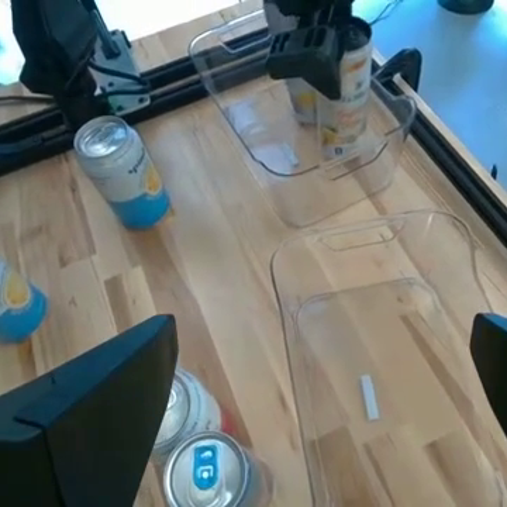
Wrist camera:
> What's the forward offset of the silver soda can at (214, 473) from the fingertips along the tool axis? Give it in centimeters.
approx. 11.7 centimeters
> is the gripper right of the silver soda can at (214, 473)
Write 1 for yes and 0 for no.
1
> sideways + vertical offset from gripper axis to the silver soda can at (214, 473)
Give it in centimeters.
left by 5.6 centimeters / down by 16.7 centimeters
